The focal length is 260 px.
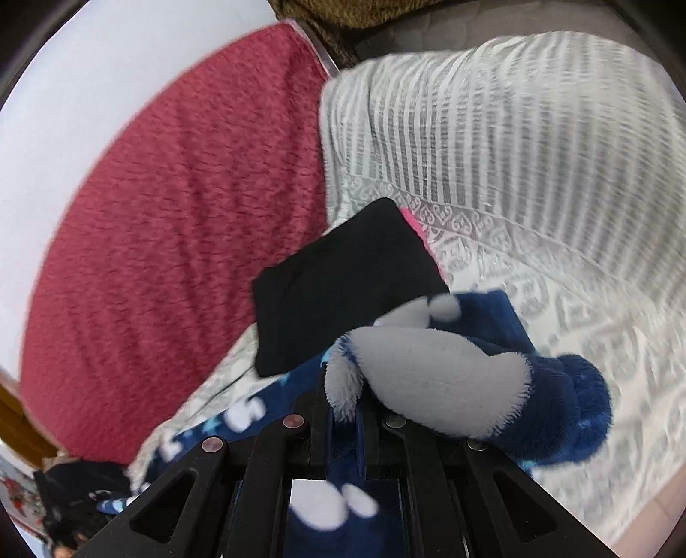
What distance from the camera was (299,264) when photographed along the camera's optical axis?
37.5 cm

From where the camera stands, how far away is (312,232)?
1.577 ft

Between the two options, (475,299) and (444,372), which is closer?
(444,372)

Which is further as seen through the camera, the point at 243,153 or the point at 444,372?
the point at 243,153

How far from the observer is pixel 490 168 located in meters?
0.24

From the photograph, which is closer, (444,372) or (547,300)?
(444,372)

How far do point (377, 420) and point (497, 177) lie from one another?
0.927ft

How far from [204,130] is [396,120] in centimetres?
31.7

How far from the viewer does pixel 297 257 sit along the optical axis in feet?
1.26

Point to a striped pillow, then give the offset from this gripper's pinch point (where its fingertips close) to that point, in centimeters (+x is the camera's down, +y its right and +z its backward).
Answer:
(515, 120), offset (-20.9, 16.7, -4.4)

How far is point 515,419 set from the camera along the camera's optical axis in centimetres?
5.9

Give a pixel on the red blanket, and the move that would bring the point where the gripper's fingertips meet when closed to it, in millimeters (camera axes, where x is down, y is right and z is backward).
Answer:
(172,215), offset (-178, -294, -240)

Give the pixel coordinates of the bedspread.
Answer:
(579, 309)

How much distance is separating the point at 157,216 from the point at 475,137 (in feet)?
1.59

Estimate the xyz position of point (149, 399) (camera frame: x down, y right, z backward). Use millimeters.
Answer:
(241, -459, -469)

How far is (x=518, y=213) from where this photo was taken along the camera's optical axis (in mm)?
240

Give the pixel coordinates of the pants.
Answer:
(558, 412)

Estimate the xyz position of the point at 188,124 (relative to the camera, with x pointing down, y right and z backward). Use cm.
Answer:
(-29.9, -26.6, -32.7)

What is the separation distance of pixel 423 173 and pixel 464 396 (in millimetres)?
330

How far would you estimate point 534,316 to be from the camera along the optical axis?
9.05 inches

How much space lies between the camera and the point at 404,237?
0.30m
